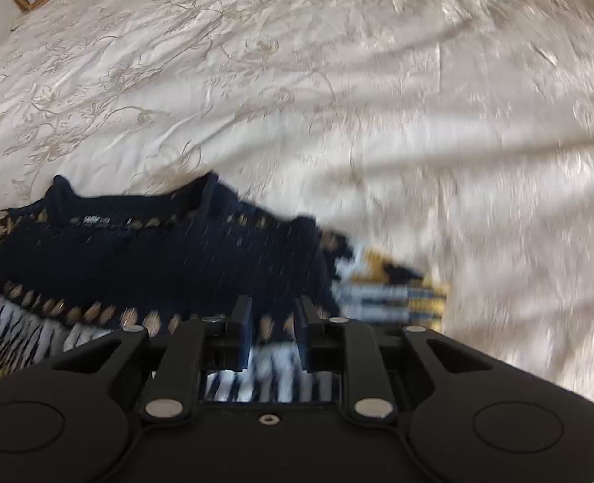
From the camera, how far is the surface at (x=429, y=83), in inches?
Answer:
11.1 in from the camera.
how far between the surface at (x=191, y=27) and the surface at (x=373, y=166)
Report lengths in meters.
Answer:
Somewhere around 0.353 m.
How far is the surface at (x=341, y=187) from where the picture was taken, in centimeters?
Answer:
I'd estimate 23.8 cm.
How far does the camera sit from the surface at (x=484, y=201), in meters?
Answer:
It's 0.210 m away.
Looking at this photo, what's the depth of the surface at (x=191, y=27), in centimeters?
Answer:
That's 40.8 cm.
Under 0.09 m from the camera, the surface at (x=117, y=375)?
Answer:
Yes.
